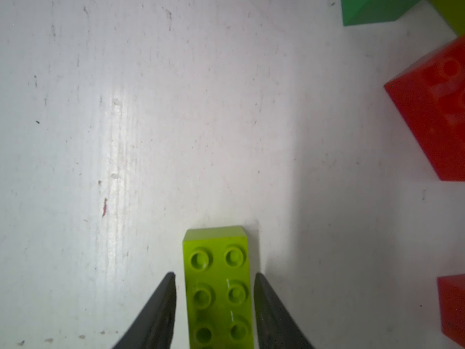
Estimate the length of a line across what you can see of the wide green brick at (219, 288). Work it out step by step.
Real size ≈ 3.0 cm
Edge pixels: (185, 291), (249, 287)
Size in pixels = √((249 - 185)² + (291 - 287)²) = 64 px
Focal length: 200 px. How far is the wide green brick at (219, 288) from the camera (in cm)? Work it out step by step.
Distance from the camera = focal length · real size / size in pixels = 200 · 3.0 / 64 = 9.4 cm
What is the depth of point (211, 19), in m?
0.113
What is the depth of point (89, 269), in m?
0.112
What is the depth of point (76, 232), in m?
0.112
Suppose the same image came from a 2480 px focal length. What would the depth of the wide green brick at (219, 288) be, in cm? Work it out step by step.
Distance from the camera = focal length · real size / size in pixels = 2480 · 3.0 / 64 = 116.2 cm
